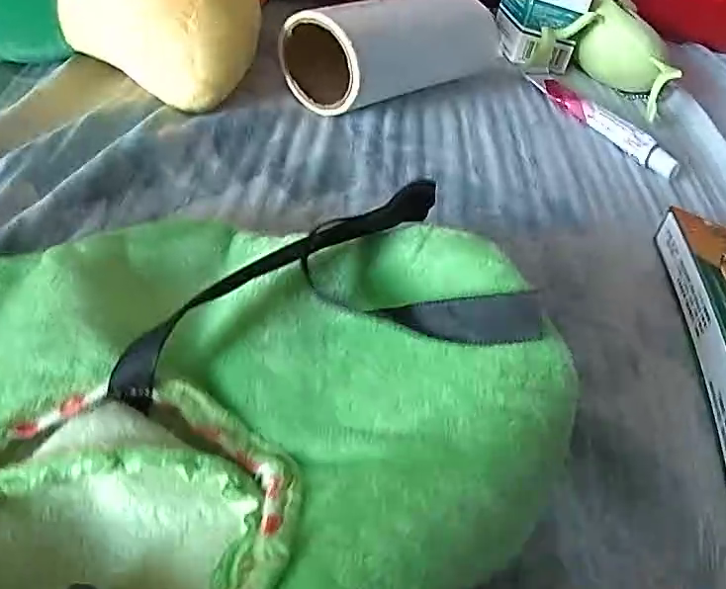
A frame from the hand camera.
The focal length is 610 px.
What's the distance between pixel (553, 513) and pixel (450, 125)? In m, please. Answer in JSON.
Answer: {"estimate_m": 0.174}
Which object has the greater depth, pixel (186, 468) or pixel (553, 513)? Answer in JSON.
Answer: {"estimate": "pixel (553, 513)"}
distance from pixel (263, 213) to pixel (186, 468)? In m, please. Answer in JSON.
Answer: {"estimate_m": 0.105}
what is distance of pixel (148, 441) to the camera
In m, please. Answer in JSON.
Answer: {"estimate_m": 0.115}
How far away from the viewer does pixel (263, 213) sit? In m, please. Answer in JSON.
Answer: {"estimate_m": 0.197}
